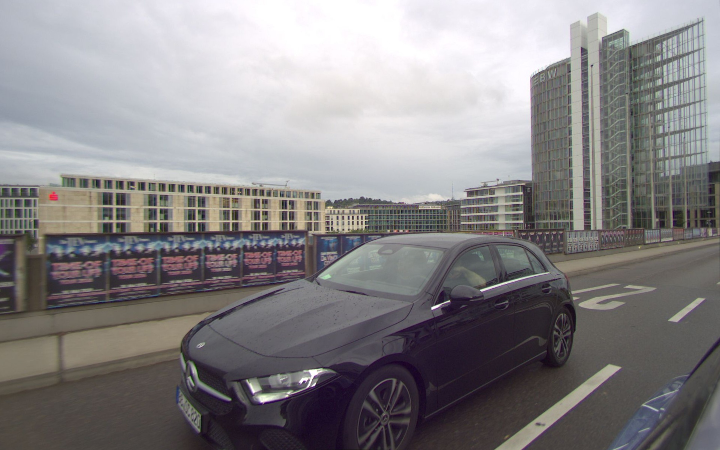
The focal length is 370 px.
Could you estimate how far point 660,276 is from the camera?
11006mm

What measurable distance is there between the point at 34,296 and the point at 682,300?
10.9m

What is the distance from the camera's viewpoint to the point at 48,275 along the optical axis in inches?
180

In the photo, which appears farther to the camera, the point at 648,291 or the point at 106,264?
the point at 648,291

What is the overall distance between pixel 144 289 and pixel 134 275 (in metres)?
0.23

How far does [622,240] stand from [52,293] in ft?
74.8

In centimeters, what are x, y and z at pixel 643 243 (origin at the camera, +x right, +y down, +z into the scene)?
(1686, 127, 2179)

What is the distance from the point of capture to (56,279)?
4.61 m

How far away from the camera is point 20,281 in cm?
438

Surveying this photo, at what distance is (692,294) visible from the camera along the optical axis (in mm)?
8067

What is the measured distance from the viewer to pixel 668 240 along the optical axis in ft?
84.6

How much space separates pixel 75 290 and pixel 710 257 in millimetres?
23778

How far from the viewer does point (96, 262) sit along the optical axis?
16.0ft

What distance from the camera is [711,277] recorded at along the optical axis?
35.3ft

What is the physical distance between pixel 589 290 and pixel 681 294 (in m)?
1.70

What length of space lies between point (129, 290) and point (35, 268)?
1.05 meters

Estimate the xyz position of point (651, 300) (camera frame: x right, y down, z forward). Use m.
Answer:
(6.01, 1.56, 7.54)

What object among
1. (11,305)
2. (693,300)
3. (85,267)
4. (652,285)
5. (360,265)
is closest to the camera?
(360,265)

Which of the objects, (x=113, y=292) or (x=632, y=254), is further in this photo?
(x=632, y=254)

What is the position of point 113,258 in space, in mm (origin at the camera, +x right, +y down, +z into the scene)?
(-3251, 489, 5001)

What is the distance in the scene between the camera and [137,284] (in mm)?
5179

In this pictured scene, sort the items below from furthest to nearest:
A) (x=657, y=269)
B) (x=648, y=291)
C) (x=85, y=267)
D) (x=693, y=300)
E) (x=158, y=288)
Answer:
(x=657, y=269), (x=648, y=291), (x=693, y=300), (x=158, y=288), (x=85, y=267)

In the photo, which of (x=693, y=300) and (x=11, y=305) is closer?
(x=11, y=305)
